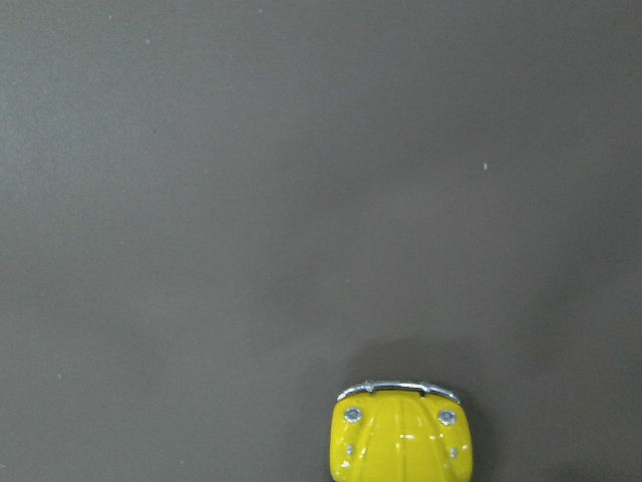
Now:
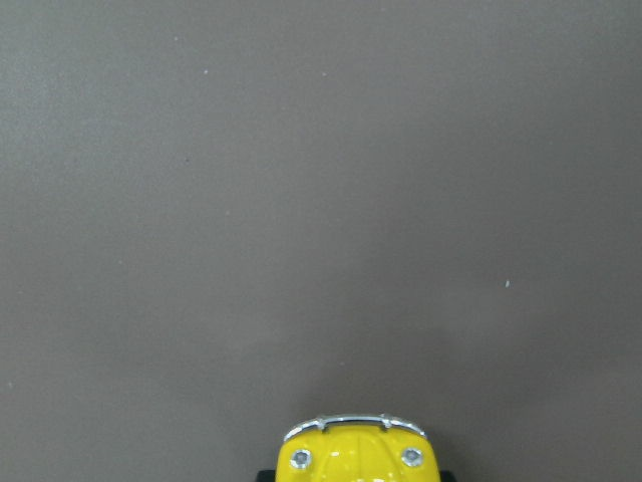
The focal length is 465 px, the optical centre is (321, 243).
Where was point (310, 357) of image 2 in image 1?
[318, 284]
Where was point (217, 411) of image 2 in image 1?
[247, 353]
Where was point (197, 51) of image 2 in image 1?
[133, 23]
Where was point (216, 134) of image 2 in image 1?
[174, 99]
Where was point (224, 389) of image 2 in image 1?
[248, 332]
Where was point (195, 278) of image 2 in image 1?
[193, 240]
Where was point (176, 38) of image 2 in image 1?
[110, 16]
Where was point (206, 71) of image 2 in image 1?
[147, 41]
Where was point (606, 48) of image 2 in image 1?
out of view
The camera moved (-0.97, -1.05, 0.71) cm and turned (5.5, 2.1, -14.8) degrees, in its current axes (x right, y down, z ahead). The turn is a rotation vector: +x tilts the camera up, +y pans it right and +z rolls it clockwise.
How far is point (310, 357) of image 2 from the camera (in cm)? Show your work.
Same point in image 1: (318, 284)
Lens distortion: small
With the camera's turn undone = (318, 284) rotated by (-5.5, -2.1, 14.8) degrees = (285, 325)
Parallax in y = 325 - 357 = -32 px
Pixels from centre = 325 - 243 = 82 px
Depth = (focal length × move down - pixels from centre × move ahead) / parallax = (465 × (-1.05) - 82 × 0.71) / (-32) = (-488.25 - 58.22) / (-32) = -546.47 / (-32) = 17.1 cm
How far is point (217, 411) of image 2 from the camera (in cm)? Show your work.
Same point in image 1: (247, 353)
Lens distortion: small
With the camera's turn undone = (247, 353) rotated by (-5.5, -2.1, 14.8) degrees = (195, 376)
Parallax in y = 376 - 411 = -35 px
Pixels from centre = 376 - 243 = 133 px
Depth = (focal length × move down - pixels from centre × move ahead) / parallax = (465 × (-1.05) - 133 × 0.71) / (-35) = (-488.25 - 94.43) / (-35) = -582.68 / (-35) = 16.6 cm
